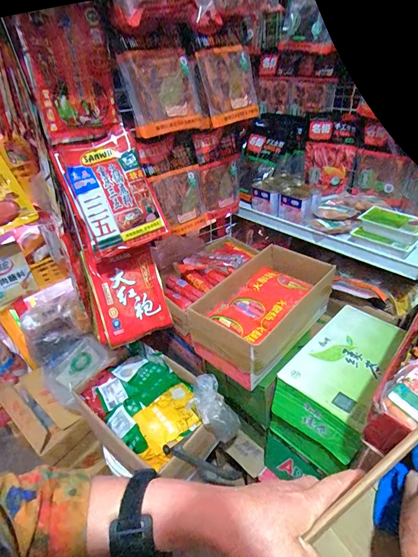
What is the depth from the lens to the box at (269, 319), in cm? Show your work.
Edge pixels: (310, 257), (208, 363)
Real size across the line of sight: about 38.1 cm
Size in the image = sqrt((310 - 208)^2 + (363 - 257)^2) = 147 px
Focal length: about 320 px
Distance = focal length * real size / size in the image = 320 * 38.1 / 147 = 82.9 cm
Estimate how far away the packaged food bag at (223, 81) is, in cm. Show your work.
Edge pixels: (220, 47), (238, 122)
Real size across the line of sight: about 18.9 cm
Size in the image = sqrt((238 - 220)^2 + (122 - 47)^2) = 77 px
Distance = focal length * real size / size in the image = 320 * 18.9 / 77 = 78.5 cm
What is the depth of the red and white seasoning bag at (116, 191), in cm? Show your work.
Edge pixels: (88, 142), (129, 249)
Real size across the line of sight: about 25.8 cm
Size in the image = sqrt((129 - 88)^2 + (249 - 142)^2) = 115 px
Distance = focal length * real size / size in the image = 320 * 25.8 / 115 = 71.8 cm
